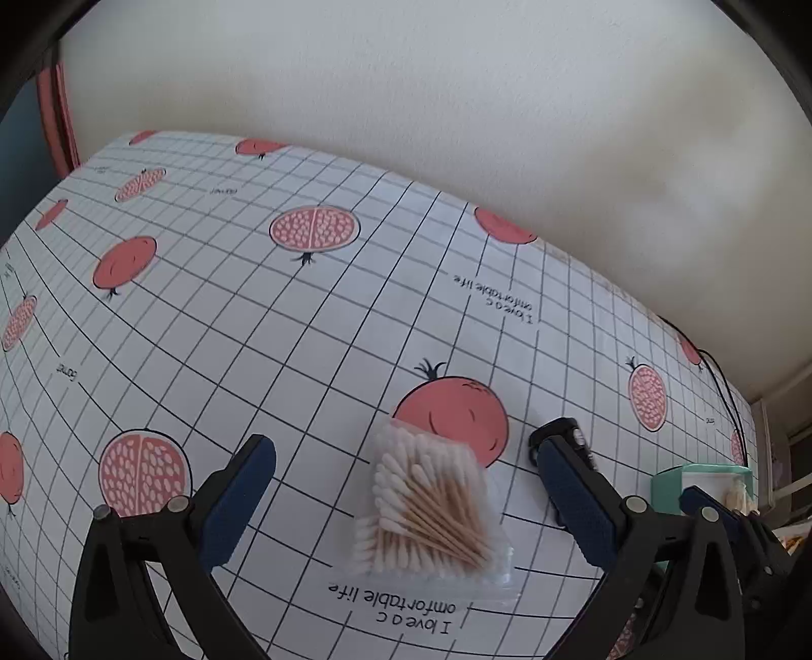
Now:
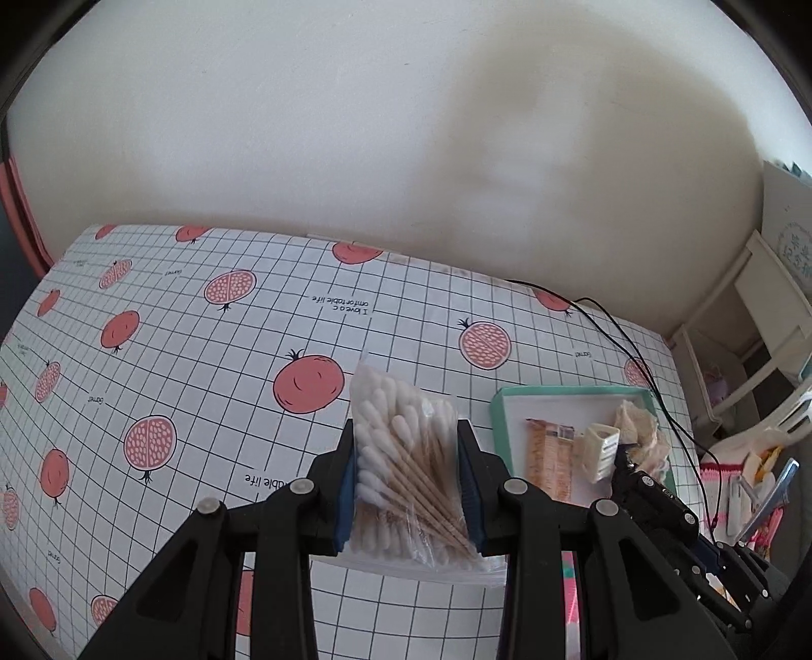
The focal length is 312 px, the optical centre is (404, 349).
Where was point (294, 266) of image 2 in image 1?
[421, 222]
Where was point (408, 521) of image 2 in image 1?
moved
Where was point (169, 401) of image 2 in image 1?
[183, 411]
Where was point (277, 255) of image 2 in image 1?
[393, 199]
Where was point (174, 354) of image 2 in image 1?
[202, 322]
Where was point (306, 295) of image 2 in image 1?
[444, 270]
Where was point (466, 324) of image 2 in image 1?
[632, 364]
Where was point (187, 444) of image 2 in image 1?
hidden
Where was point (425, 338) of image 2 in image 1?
[598, 377]
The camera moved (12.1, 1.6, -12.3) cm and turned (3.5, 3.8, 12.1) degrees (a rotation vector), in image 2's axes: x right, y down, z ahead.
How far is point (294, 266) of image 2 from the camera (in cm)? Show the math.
In image 1: (421, 222)
Lens distortion: too large to triangulate
Depth by eye ≈ 38.5 cm
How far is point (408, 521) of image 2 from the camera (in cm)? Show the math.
In image 1: it moved, so can't triangulate
Depth by eye ≈ 9.5 cm
